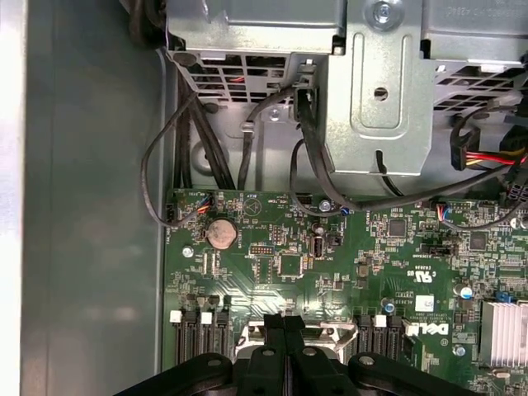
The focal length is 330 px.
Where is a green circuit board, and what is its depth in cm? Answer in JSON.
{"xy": [334, 270], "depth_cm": 23.0}
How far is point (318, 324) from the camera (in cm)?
23.0
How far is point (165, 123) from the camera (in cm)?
22.0
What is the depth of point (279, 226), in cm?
22.9
